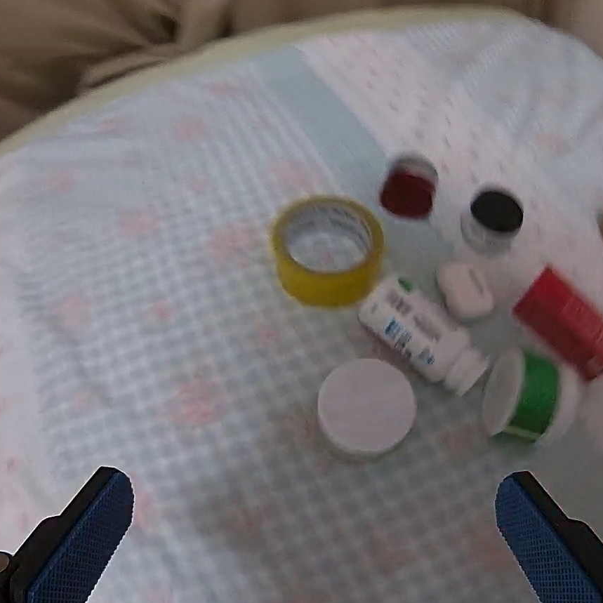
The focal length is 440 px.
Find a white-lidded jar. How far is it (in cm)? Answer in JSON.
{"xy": [367, 409], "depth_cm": 30.8}
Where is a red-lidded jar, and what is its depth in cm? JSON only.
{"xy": [409, 188], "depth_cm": 37.9}
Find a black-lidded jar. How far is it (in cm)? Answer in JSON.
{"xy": [495, 220], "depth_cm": 36.1}
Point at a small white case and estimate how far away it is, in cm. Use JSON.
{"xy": [467, 290], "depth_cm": 35.9}
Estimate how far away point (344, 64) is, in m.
0.514
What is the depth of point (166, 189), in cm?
42.5
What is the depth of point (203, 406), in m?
0.328
